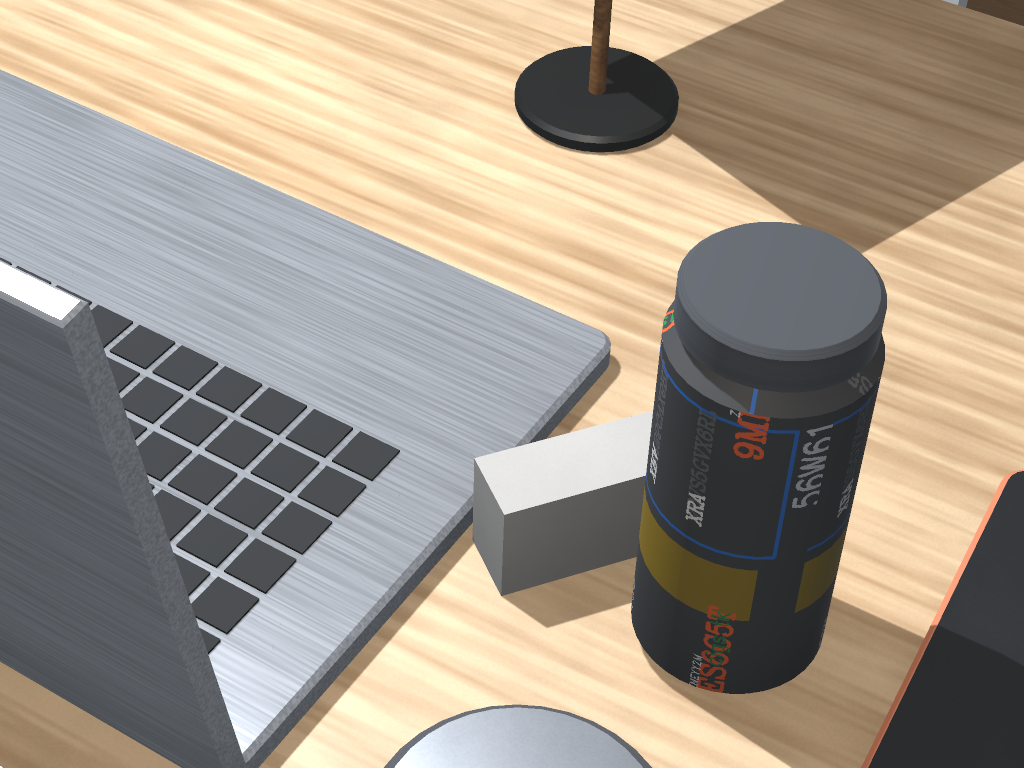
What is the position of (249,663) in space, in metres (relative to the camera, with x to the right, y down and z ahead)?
(-0.078, 0.083, 0.573)

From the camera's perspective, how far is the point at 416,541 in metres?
0.61

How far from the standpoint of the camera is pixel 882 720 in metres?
0.58

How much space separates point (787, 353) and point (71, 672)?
22.6 centimetres

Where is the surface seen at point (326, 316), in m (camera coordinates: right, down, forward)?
(-0.066, -0.024, 0.685)

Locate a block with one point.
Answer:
[561, 503]

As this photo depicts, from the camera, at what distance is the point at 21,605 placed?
53.3 centimetres

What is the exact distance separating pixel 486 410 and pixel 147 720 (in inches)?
6.61

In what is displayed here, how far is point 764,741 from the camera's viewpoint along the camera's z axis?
0.57 meters

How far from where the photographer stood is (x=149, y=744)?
561 mm

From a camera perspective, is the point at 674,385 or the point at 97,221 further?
the point at 97,221

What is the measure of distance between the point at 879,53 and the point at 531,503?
343 mm

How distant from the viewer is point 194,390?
65.6 cm

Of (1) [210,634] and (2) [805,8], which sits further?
(2) [805,8]

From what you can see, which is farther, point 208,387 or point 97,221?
point 97,221

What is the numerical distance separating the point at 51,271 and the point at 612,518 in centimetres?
23.5

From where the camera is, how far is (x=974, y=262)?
0.74m

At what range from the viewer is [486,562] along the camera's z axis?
617 mm
